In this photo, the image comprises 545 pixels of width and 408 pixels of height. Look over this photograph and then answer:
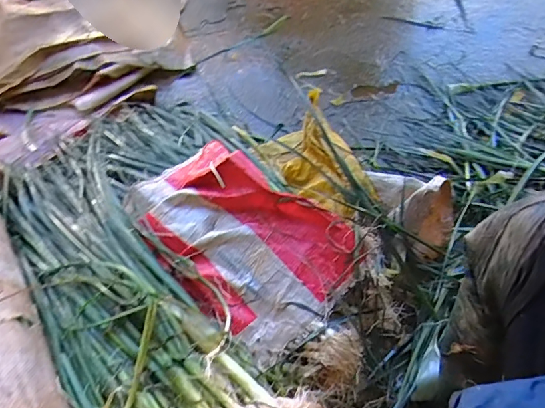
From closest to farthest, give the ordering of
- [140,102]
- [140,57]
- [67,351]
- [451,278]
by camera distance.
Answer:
[67,351], [451,278], [140,102], [140,57]

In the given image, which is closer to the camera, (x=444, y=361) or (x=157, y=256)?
(x=444, y=361)

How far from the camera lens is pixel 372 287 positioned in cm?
61.4

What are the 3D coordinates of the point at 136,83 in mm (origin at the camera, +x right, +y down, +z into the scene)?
(-411, -367, 1327)

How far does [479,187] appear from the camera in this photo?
875 mm

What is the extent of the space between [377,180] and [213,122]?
0.422 metres

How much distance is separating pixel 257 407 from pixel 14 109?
3.834 feet

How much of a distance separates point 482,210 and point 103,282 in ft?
2.328

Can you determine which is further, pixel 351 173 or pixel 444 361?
pixel 351 173

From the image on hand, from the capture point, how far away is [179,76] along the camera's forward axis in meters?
1.317

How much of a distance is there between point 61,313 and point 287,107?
77.5cm

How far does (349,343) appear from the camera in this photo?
0.589 metres

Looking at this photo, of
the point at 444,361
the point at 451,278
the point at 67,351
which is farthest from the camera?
the point at 451,278

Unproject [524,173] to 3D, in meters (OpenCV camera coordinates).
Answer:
(0.520, -0.064, 0.852)

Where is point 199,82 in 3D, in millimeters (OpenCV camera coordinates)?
(-215, -360, 1283)

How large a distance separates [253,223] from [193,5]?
1.156 m

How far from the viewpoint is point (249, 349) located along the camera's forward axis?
61.5 centimetres

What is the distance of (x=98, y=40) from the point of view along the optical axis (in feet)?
4.262

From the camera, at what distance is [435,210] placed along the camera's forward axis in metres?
0.734

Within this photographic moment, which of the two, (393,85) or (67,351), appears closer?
(67,351)

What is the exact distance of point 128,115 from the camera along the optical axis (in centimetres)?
109.8

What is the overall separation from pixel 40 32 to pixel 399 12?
47.73 inches

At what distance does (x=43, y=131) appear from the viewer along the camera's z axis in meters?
1.167
